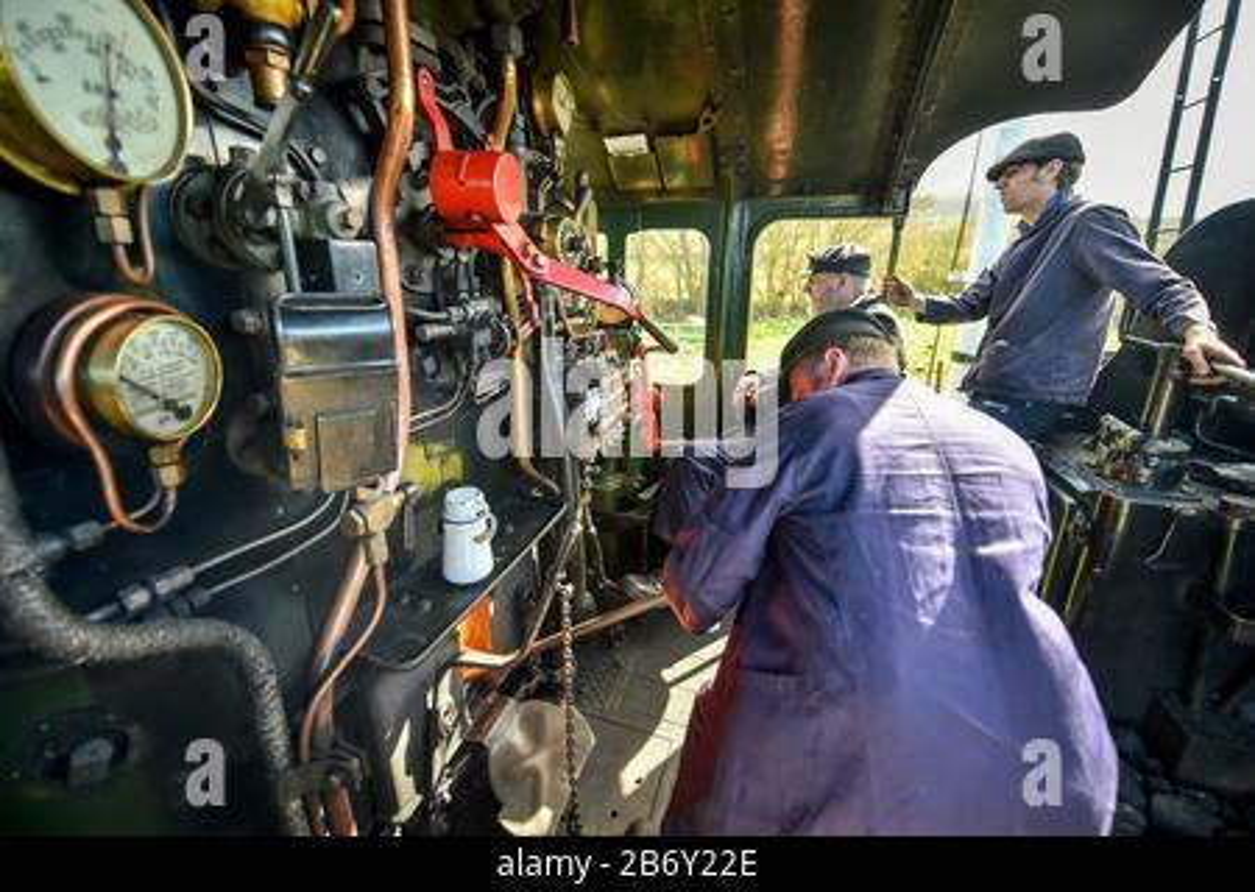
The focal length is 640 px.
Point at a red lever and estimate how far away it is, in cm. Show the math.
Location: (497, 210)
Opposite edges: (419, 71), (634, 319)
Apparent size = sqrt((634 - 419)**2 + (319 - 71)**2) = 328 px
Actual size ~ 53.1 cm
Distance = focal length * actual size / apparent size = 640 * 53.1 / 328 = 103.6 cm
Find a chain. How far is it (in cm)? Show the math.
Location: (570, 714)
Opposite edges: (567, 586), (573, 834)
Apparent size = sqrt((573 - 567)**2 + (834 - 586)**2) = 248 px
Actual size ~ 47.9 cm
Distance = focal length * actual size / apparent size = 640 * 47.9 / 248 = 123.6 cm
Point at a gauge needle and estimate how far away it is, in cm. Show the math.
Location: (112, 112)
Opposite edges: (107, 40), (115, 171)
Apparent size = sqrt((115 - 107)**2 + (171 - 40)**2) = 131 px
Actual size ~ 13.7 cm
Distance = focal length * actual size / apparent size = 640 * 13.7 / 131 = 66.9 cm
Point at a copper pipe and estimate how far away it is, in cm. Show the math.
Location: (336, 675)
Opposite edges: (310, 820), (383, 572)
Apparent size = sqrt((383 - 310)**2 + (820 - 572)**2) = 259 px
Actual size ~ 39.0 cm
Distance = focal length * actual size / apparent size = 640 * 39.0 / 259 = 96.4 cm
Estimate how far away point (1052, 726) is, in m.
0.874
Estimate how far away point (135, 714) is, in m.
0.789
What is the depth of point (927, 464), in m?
0.965
